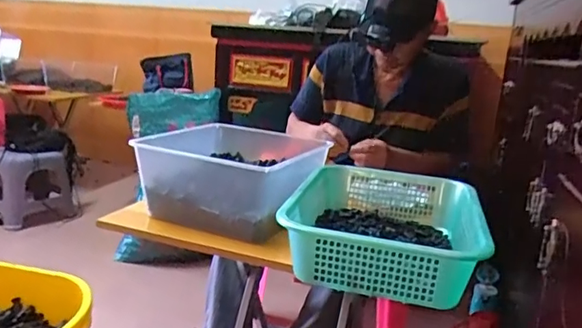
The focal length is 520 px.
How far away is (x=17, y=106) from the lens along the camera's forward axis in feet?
7.818

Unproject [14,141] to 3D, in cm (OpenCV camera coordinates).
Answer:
(-115.5, -9.6, 215.7)

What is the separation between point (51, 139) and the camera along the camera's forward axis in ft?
7.347

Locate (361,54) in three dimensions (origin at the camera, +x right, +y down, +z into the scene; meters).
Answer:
(0.174, -0.270, 1.272)

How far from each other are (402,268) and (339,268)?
0.087m

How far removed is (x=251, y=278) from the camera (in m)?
1.179

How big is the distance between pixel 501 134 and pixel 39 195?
74.37 inches

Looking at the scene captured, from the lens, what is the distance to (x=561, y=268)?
800mm

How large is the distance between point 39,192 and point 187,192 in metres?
1.613

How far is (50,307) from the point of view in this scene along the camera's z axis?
0.502 m

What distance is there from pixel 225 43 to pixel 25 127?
0.987m

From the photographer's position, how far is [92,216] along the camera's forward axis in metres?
2.246

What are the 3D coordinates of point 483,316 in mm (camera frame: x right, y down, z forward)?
(484, 384, 1299)

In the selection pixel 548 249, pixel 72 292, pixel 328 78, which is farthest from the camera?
pixel 328 78

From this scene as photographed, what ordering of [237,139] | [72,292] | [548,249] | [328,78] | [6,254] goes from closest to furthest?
[72,292] → [548,249] → [237,139] → [328,78] → [6,254]

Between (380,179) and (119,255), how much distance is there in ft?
4.163

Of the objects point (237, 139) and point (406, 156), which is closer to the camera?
point (237, 139)

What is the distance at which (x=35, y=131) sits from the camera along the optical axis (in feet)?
7.216

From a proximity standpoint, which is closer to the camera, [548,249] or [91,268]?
[548,249]

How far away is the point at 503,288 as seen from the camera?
1.484 m

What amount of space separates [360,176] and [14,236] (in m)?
1.491

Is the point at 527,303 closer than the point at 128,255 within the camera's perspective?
Yes

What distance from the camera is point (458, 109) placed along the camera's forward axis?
144.0cm
